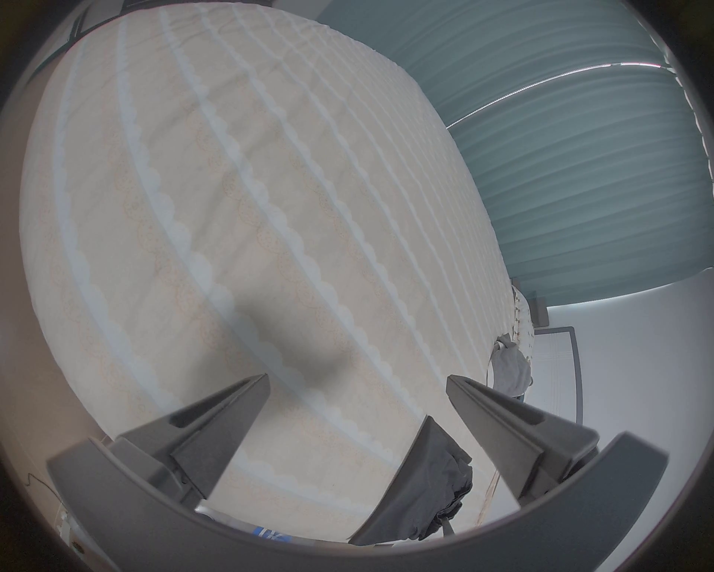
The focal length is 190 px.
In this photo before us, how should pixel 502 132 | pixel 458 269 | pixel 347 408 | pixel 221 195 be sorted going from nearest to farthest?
pixel 221 195 < pixel 347 408 < pixel 458 269 < pixel 502 132

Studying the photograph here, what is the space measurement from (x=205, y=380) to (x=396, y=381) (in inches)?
8.07

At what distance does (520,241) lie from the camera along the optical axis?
1223mm

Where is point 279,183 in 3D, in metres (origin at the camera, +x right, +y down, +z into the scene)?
(-0.073, -0.098, 0.164)

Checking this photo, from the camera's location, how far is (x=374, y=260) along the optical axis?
231mm

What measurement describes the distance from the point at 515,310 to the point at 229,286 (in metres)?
1.468

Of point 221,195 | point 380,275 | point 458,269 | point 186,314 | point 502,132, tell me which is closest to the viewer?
point 186,314

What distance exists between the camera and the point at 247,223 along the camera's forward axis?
0.141 meters

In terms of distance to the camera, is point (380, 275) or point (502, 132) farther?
point (502, 132)

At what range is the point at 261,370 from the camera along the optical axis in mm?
131

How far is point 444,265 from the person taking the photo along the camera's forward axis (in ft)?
1.202

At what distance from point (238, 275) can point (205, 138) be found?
13.2cm

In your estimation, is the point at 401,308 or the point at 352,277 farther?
the point at 401,308

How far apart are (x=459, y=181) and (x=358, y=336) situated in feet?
2.390

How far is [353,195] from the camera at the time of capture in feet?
0.739

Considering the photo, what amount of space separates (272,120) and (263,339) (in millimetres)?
225

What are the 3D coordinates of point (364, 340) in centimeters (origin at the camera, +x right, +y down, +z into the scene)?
(0.8, 5.8, 20.3)

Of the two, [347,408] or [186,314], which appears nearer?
[186,314]

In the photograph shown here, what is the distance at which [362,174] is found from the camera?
0.802ft

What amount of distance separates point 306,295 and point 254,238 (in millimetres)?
65

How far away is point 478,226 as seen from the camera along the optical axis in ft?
2.266

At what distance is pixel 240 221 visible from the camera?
13.7cm

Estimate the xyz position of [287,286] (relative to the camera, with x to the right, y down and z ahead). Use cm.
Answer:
(-5.8, 0.0, 15.7)
